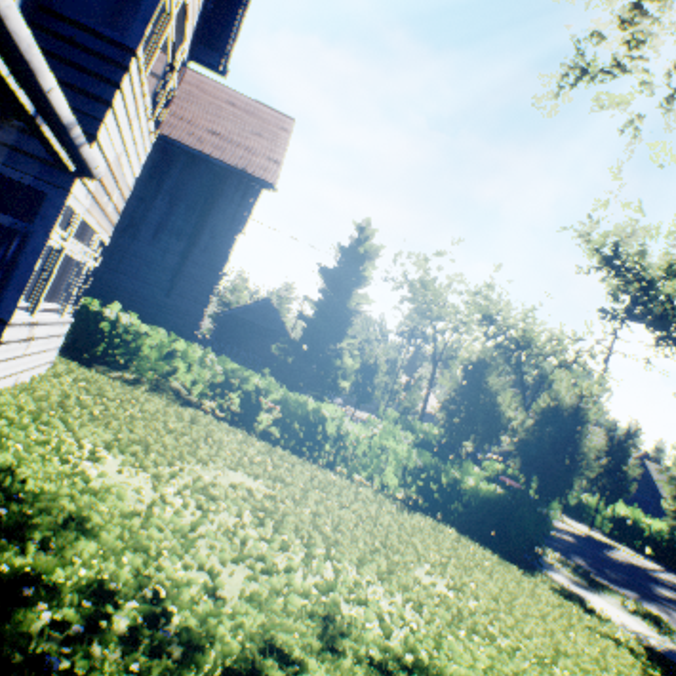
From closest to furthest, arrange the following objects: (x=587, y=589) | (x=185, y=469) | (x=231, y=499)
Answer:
(x=231, y=499) → (x=185, y=469) → (x=587, y=589)

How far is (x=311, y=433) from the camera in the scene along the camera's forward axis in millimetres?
17137

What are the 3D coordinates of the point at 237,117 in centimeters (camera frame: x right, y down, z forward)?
(-383, -859, 2323)

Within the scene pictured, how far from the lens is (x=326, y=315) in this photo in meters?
43.2

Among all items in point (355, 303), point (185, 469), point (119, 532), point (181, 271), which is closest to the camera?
point (119, 532)

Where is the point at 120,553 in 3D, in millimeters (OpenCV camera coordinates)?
(-1623, 1608, 4884)

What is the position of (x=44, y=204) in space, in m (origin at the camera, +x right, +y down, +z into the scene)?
(-3.33, -1.55, 7.12)

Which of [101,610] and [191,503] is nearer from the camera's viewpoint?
[101,610]

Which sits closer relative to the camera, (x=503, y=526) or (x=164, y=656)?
(x=164, y=656)

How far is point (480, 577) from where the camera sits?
11607mm

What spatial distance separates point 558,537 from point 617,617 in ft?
42.0

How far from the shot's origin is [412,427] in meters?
67.6

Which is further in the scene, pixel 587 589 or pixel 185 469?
pixel 587 589

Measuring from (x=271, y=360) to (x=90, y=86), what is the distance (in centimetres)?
4215

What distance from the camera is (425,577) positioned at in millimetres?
9527

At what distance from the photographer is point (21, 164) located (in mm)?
7045

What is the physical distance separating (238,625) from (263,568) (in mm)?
1478

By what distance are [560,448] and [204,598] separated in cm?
1904

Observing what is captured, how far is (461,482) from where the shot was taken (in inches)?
727

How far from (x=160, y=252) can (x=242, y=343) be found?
28772 mm

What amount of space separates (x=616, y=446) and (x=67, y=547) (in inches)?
1381

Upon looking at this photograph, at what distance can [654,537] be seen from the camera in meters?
33.1

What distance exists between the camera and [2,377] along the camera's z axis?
25.9 feet
